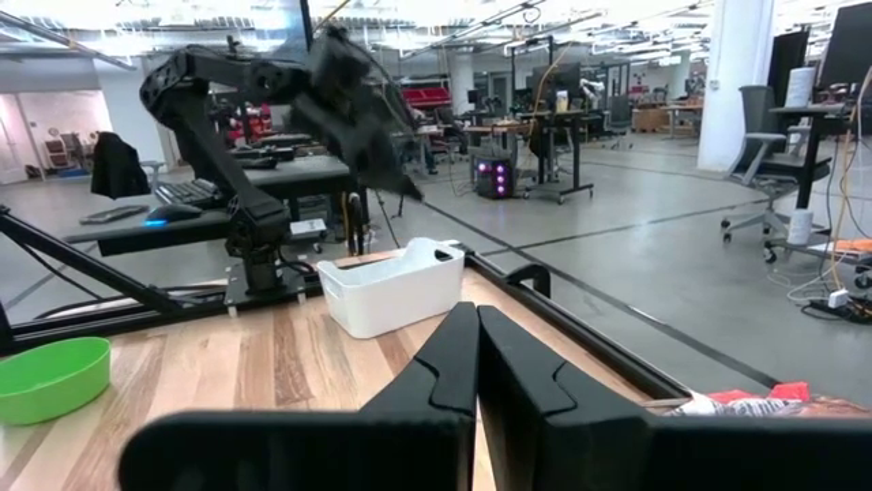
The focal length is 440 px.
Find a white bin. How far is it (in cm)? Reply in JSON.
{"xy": [386, 293], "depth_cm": 56.8}
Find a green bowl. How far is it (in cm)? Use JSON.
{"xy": [41, 400], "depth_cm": 45.7}
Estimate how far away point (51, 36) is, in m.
4.330
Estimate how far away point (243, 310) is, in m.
0.709
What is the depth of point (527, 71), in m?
5.475
